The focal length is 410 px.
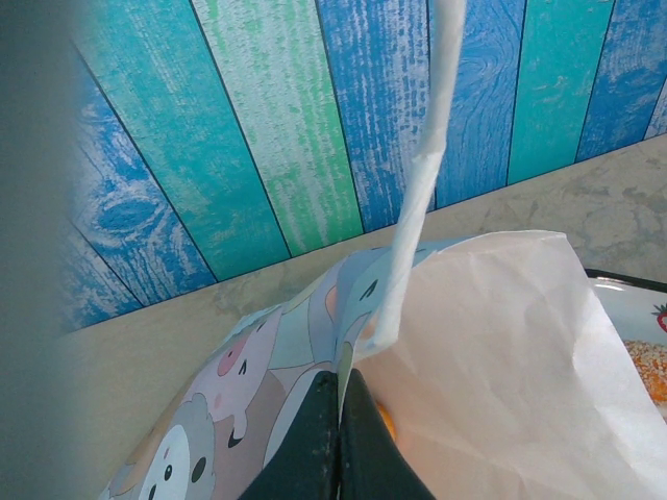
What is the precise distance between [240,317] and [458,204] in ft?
0.93

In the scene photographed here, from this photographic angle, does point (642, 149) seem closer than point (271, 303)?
No

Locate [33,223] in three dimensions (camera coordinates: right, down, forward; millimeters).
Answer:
(-294, -26, 392)

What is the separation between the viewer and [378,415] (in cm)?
7.2

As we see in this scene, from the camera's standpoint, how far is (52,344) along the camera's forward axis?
1.517 ft

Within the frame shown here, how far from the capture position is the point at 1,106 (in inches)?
12.63

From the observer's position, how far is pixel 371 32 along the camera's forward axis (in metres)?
0.35

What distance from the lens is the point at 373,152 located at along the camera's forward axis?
436 mm

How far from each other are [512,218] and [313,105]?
0.25 metres

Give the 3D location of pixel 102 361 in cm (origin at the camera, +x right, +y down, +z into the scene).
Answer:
(-24.9, 11.9, 43.2)

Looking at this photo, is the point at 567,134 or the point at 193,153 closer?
the point at 193,153

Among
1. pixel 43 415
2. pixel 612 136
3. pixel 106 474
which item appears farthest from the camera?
pixel 612 136

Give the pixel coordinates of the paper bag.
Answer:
(500, 355)

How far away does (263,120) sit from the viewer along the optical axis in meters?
0.38

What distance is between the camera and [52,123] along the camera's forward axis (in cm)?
33.9

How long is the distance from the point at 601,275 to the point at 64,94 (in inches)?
19.39

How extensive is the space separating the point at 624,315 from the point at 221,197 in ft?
1.29

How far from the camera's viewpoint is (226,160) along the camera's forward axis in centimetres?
40.1
